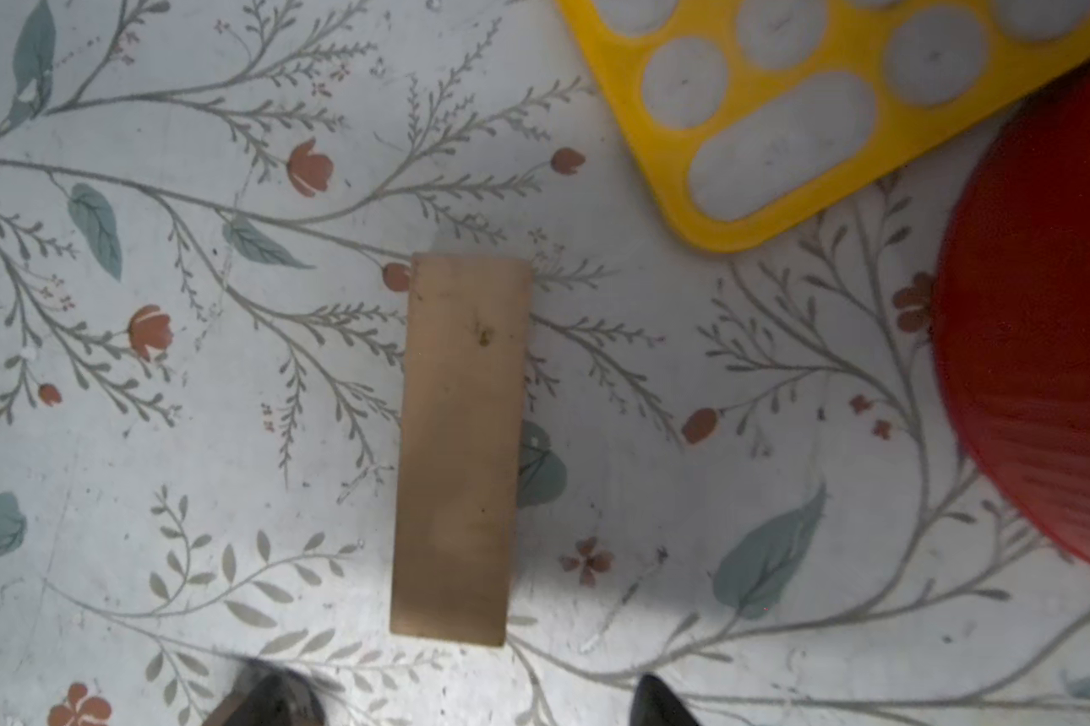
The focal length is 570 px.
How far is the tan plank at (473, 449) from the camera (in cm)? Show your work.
Actual size ≈ 2.4 cm
Edges: (400, 444), (517, 453)
Size in the image = √((517 − 400)² + (453 − 444)²) = 117 px
Distance from the camera = focal length × actual size ÷ size in the image = 570 × 2.4 ÷ 117 = 11.7 cm
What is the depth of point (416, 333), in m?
0.116
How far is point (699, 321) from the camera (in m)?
0.124
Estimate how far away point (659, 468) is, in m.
0.126
